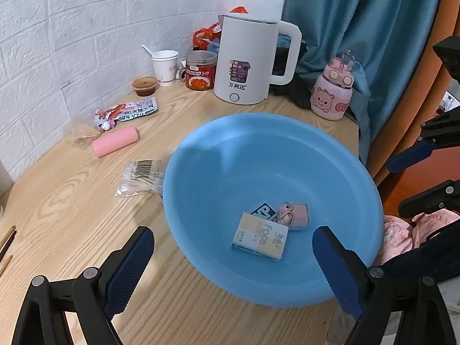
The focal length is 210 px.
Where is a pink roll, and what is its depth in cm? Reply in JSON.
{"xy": [110, 142], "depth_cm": 33.5}
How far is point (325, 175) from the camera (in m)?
0.286
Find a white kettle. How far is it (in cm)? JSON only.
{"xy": [244, 78], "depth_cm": 45.6}
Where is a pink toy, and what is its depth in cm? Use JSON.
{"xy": [294, 215], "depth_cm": 26.7}
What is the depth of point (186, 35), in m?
0.566
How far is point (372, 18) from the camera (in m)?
0.414
